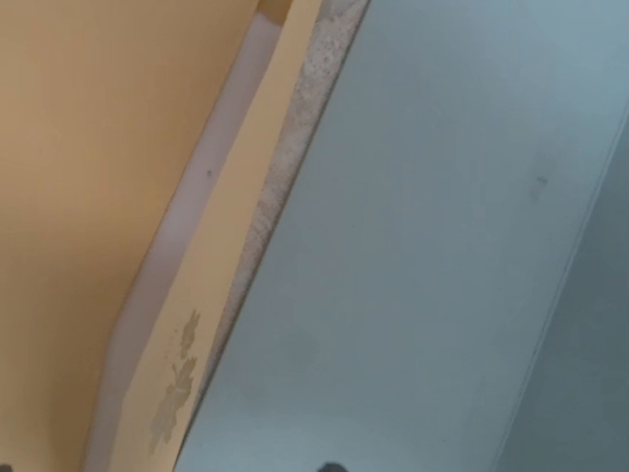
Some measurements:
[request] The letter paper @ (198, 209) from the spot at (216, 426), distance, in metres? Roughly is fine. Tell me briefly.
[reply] 0.06 metres
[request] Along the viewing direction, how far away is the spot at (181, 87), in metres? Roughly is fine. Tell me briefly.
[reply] The depth is 0.12 metres.
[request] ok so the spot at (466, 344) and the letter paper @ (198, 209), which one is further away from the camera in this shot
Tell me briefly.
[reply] I think the spot at (466, 344).
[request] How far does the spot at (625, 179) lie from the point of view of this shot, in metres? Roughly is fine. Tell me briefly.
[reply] I'd estimate 0.21 metres.
